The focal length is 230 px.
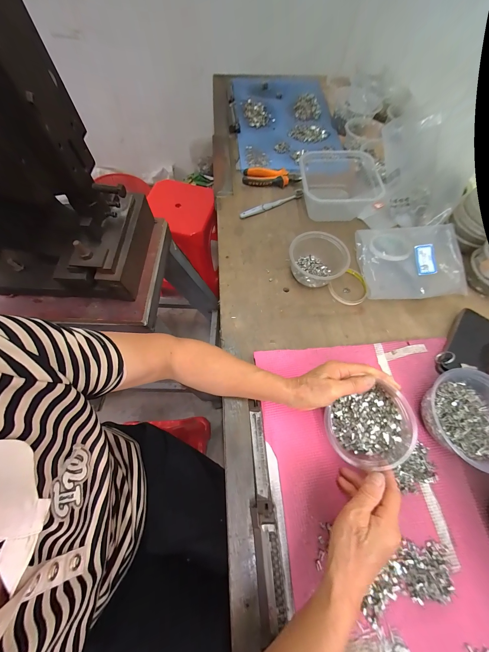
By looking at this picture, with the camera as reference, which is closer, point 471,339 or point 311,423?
point 311,423

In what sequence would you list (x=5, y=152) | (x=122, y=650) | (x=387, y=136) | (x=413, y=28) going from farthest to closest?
(x=413, y=28) → (x=387, y=136) → (x=122, y=650) → (x=5, y=152)

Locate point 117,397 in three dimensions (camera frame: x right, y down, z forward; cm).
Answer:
(-55.9, 31.6, 101.7)

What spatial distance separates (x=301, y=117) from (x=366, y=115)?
0.606ft

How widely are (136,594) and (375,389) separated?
509 mm

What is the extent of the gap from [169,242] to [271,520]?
0.64 m

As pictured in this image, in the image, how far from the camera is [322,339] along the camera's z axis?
44.0cm

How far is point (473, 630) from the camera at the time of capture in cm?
28.0

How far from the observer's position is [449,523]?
327 millimetres

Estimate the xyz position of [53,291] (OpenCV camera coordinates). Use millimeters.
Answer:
(-385, -69, 466)

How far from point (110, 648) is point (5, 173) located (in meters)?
0.68

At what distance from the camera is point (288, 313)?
463 millimetres

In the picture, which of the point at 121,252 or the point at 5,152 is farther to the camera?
the point at 121,252

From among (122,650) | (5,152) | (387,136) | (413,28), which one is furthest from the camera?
(413,28)

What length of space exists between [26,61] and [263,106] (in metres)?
0.67

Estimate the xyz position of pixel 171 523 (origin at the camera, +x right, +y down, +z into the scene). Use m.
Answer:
(-0.134, 0.362, 0.423)

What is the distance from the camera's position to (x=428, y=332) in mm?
449

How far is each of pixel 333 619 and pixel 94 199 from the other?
2.033ft

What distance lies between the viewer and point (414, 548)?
0.31 m

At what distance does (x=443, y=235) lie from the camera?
1.653 feet

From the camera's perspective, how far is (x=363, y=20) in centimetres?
82.9

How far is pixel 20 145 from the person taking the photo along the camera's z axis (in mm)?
277

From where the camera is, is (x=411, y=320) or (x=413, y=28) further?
(x=413, y=28)
